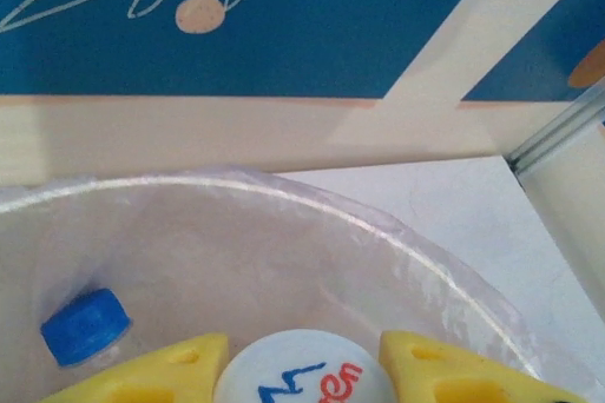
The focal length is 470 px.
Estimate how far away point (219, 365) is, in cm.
7.7
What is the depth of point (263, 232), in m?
0.18
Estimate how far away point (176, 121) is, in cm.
42.9
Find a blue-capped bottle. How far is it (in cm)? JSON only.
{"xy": [84, 324], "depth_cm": 18.1}
